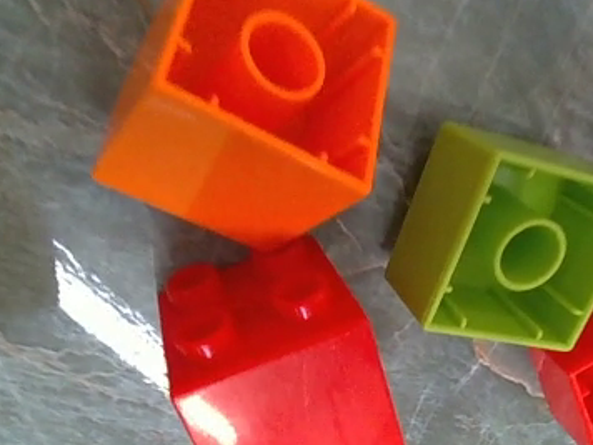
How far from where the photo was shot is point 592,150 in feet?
0.433

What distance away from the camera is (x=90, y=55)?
103 mm

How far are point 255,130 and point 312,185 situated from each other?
0.012m

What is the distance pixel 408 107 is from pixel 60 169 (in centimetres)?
6.1

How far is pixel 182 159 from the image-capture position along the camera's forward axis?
0.085m

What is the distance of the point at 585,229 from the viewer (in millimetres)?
117

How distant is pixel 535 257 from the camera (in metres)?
0.114

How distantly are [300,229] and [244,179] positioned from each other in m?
0.014

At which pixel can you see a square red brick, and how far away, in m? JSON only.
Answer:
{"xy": [284, 390], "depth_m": 0.097}

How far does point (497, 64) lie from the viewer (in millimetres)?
120

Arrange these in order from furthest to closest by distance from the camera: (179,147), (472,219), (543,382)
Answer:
(543,382), (472,219), (179,147)

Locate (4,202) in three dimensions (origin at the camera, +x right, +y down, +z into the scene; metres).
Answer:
(-0.049, -0.003, 0.107)

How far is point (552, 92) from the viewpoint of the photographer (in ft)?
0.410

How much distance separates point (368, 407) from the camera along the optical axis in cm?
10.2

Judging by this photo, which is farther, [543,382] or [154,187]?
[543,382]

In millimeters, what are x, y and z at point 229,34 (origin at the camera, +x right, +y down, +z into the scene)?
(-9, -26, 92)

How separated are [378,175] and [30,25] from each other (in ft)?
0.208

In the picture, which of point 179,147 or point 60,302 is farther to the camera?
point 60,302
